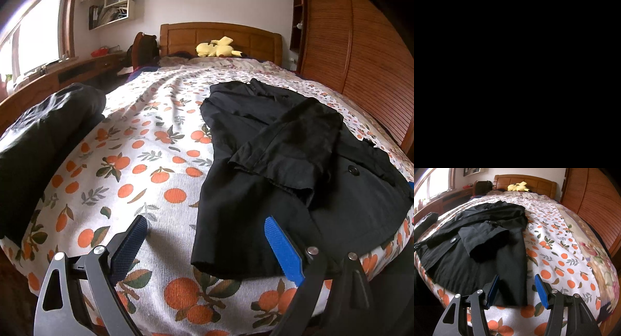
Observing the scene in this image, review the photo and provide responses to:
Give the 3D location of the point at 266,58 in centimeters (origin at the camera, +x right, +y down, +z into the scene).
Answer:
(75.0, -143.1, 146.5)

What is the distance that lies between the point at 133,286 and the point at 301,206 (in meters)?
0.17

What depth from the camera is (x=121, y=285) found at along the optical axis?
87 millimetres

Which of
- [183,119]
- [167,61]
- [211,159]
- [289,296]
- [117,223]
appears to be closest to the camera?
[289,296]

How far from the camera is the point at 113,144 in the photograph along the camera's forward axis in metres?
0.24

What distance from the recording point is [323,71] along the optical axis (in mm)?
935

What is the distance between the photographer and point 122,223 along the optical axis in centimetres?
12.6

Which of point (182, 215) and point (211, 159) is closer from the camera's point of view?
point (182, 215)

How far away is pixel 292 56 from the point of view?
148.4cm

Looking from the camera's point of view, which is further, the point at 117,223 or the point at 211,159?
the point at 211,159

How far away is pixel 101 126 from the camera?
281mm

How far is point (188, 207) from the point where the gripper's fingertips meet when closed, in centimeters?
2.0

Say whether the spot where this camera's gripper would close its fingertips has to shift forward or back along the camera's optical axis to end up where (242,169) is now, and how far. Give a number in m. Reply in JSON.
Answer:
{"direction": "forward", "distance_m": 0.051}

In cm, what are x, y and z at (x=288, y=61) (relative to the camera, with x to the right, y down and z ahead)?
(111.8, -152.8, 153.7)

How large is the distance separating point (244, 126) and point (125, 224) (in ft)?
0.80

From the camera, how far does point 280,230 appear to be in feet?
0.29

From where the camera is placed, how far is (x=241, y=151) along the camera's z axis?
0.19 meters

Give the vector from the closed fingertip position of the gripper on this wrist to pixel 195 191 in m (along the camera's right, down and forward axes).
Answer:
(-0.010, -0.018, 0.031)

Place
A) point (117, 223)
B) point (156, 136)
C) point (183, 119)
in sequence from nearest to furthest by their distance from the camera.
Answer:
1. point (117, 223)
2. point (156, 136)
3. point (183, 119)

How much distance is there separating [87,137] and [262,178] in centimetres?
31.2

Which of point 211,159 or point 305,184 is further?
point 211,159

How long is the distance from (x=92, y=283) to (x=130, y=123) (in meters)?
0.33

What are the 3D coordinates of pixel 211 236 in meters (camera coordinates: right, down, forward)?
(0.004, 0.039, 0.093)

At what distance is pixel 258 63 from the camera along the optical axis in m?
1.28

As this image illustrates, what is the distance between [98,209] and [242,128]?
247 mm

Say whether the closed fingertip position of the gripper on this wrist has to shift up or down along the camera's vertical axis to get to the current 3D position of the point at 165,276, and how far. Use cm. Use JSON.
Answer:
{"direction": "down", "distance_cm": 4.0}

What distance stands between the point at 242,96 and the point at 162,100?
0.739 ft
